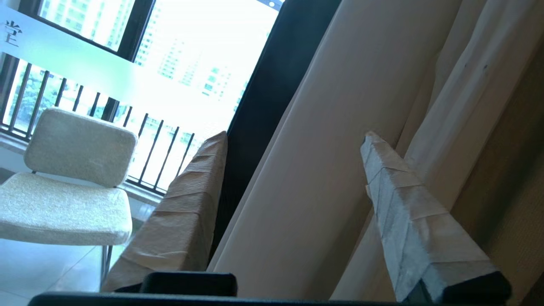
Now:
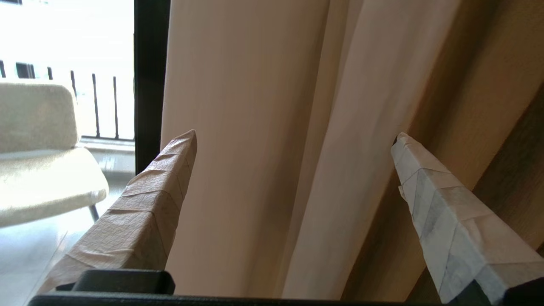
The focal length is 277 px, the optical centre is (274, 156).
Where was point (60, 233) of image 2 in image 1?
[67, 265]
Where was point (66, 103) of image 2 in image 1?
[128, 148]
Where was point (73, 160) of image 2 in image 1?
[111, 198]
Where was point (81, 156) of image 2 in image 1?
[119, 196]
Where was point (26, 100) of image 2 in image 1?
[99, 137]
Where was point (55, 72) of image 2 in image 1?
[130, 122]
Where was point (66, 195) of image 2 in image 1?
[93, 228]
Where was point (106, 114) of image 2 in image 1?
[153, 166]
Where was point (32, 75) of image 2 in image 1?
[111, 119]
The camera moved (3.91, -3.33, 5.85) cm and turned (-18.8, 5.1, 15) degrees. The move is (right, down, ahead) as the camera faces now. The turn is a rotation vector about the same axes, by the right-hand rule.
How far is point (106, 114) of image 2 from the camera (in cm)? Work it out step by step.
In image 1: (153, 166)
Lens distortion: small
Without the rotation = (153, 166) rotated by (18.8, -5.1, -15) degrees = (114, 110)
Shift in x = 114 - 106 = 8 px, too small to triangulate
Estimated depth ~ 194.2 cm
